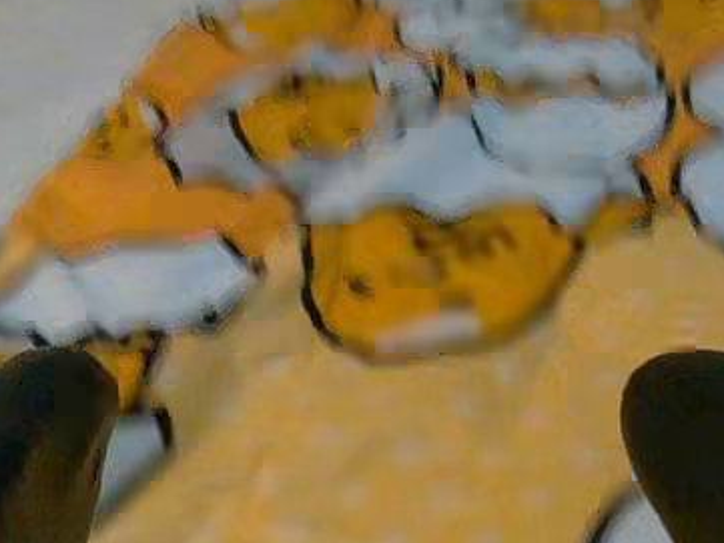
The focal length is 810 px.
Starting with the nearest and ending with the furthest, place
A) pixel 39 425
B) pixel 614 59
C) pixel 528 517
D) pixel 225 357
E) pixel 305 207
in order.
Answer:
1. pixel 39 425
2. pixel 528 517
3. pixel 225 357
4. pixel 305 207
5. pixel 614 59

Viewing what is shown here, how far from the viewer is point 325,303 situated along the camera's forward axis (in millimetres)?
341

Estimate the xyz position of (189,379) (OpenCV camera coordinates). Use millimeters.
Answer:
(-63, 40, 293)

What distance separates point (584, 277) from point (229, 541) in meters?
0.189

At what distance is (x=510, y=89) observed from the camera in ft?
1.710

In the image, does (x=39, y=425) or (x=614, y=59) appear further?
(x=614, y=59)

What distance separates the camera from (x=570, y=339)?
32.0 cm

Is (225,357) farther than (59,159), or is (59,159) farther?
(59,159)

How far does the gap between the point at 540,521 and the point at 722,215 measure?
20.4 cm

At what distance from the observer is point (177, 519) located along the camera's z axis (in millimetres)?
252

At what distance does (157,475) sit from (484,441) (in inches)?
4.34

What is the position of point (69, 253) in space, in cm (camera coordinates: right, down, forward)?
(-14.4, -0.8, 39.3)

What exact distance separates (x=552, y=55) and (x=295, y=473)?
394mm

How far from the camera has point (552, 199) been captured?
406 mm

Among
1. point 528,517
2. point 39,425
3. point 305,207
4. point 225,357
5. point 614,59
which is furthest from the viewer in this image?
point 614,59

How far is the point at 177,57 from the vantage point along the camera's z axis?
0.615m

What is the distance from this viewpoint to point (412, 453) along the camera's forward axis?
27.2 centimetres

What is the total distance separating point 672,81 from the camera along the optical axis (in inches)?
20.24

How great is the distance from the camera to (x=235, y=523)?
25.0 cm

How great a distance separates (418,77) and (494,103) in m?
0.065

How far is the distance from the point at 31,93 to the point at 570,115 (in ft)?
1.295

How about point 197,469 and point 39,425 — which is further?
point 197,469

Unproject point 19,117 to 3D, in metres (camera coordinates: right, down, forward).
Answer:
(-0.245, -0.110, 0.574)
